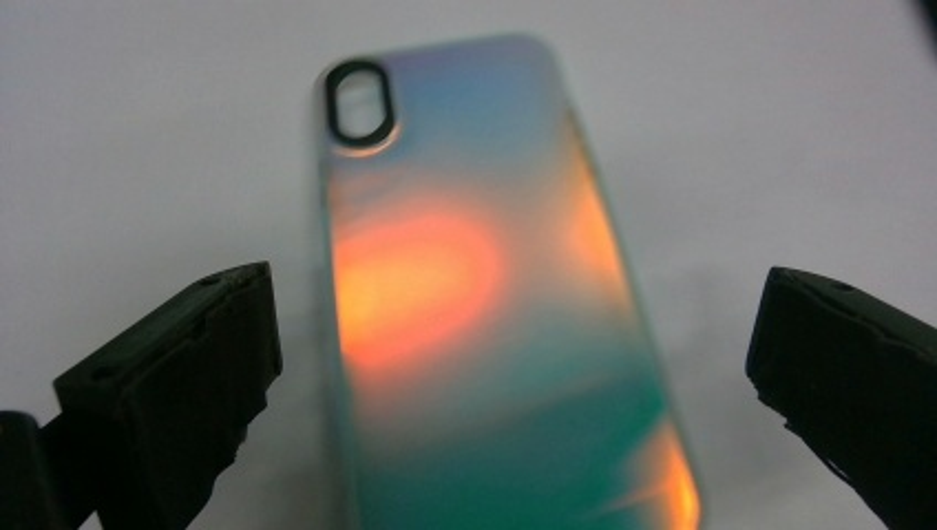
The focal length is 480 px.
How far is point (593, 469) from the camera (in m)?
0.092
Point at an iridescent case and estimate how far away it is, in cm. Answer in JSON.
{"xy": [487, 321], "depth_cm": 10.3}
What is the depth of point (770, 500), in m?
0.109
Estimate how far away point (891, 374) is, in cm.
6.4
